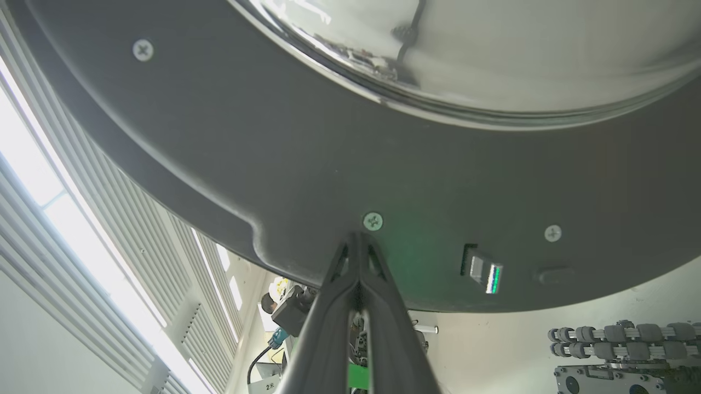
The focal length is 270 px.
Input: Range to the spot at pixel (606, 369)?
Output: Close to 27.3 centimetres.
